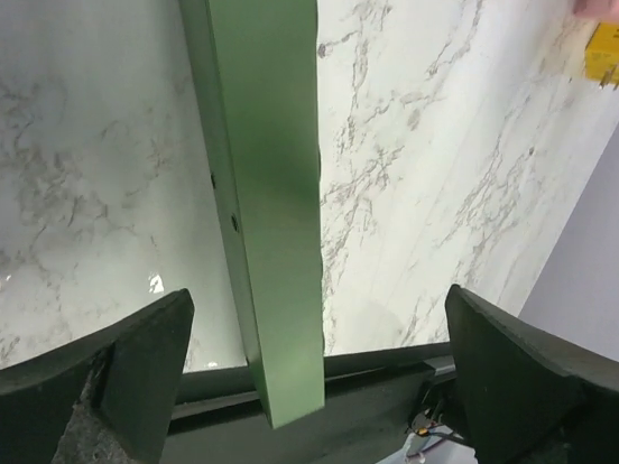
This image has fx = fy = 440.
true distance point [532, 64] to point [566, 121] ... 178 millimeters
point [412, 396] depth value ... 485 millimeters
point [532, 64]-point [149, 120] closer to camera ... Point [149, 120]
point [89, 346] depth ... 95 millimeters
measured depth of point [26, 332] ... 150 millimeters
